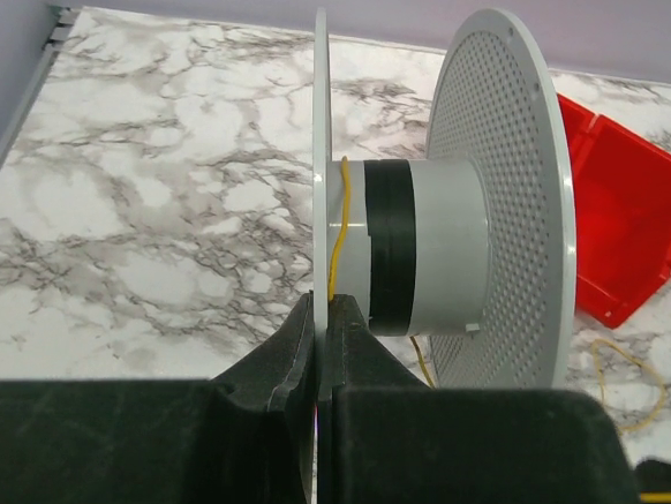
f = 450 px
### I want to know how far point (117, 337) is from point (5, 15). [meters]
I get 0.415 m.

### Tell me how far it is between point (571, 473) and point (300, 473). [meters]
I'd say 0.045 m.

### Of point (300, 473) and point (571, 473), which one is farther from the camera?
Point (300, 473) is further away.

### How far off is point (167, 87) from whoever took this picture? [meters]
Depth: 0.541 m.

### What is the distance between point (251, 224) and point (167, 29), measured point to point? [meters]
It comes to 0.305 m.

